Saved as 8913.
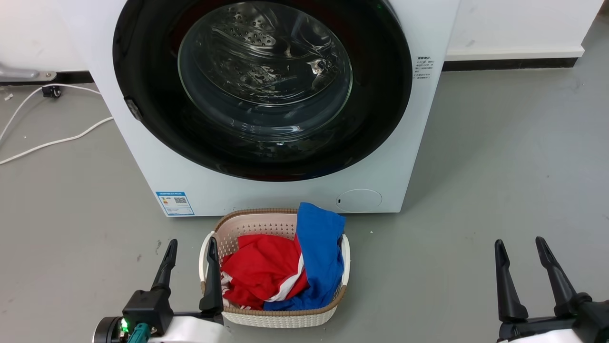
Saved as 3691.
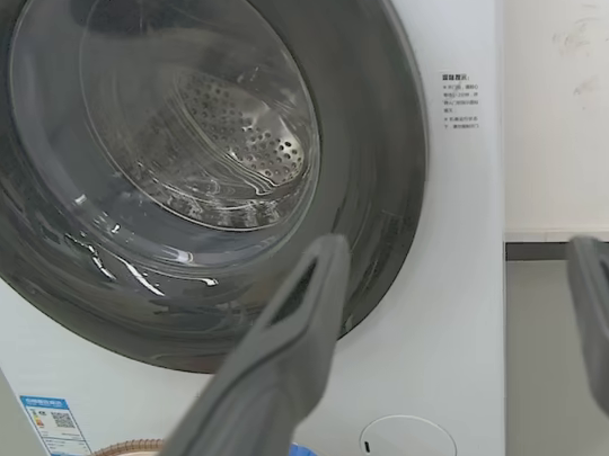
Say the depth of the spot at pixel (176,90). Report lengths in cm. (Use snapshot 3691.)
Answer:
57.5
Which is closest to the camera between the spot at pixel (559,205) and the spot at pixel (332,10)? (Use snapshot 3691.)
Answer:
spot at pixel (332,10)
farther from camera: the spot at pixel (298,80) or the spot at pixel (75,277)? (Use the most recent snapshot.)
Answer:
spot at pixel (75,277)
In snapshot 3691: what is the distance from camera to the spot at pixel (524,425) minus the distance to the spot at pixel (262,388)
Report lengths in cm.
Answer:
66.1
